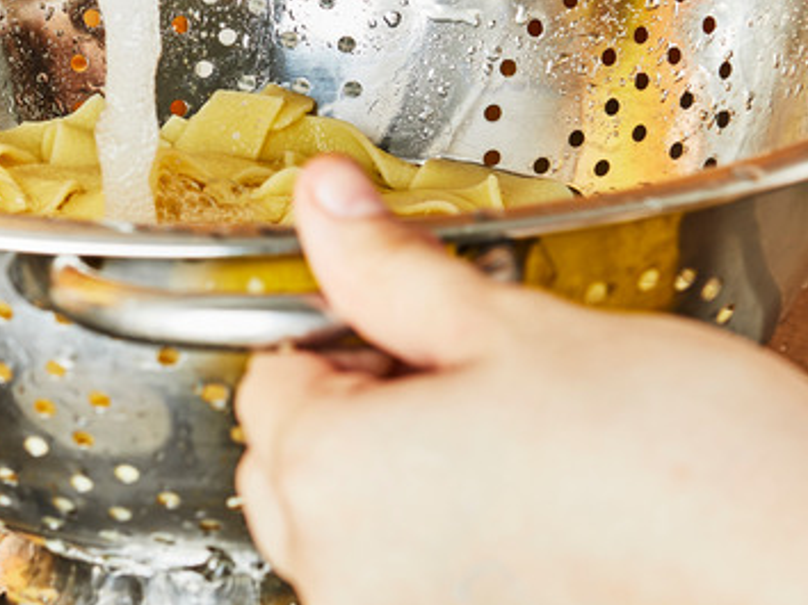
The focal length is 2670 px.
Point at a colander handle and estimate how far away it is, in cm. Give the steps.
Location: (183, 311)
Edge pixels: (28, 293), (348, 334)
Apparent size = sqrt((348 - 28)**2 + (334 - 293)**2) = 323 px
Physical size ~ 5.5 cm
Depth = focal length * physical size / apparent size = 2670 * 5.5 / 323 = 45.5 cm
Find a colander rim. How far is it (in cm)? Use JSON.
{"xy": [277, 240], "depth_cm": 45.2}
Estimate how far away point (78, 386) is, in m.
0.485
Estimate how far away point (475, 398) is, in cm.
44.2
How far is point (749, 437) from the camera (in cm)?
43.8
